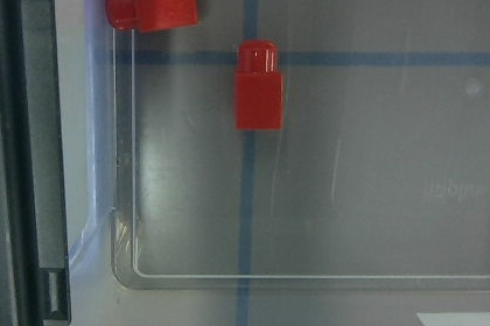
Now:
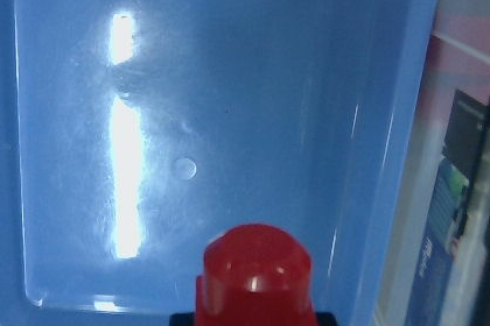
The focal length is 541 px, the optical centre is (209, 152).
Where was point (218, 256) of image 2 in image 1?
moved
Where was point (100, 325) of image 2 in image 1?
out of view
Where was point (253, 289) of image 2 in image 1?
moved
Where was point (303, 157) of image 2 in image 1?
hidden
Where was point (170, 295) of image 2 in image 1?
out of view
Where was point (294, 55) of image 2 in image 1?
out of view
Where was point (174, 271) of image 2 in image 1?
out of view
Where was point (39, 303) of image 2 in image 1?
out of view
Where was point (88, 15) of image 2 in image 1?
out of view
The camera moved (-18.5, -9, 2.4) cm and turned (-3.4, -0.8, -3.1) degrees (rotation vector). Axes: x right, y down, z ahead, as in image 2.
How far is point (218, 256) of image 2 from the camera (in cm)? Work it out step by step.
Match in image 1: it moved, so can't triangulate
Estimated depth ≈ 13.2 cm
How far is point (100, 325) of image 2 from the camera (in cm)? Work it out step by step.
Match in image 1: out of view, so can't triangulate
Estimated depth ≈ 38.3 cm
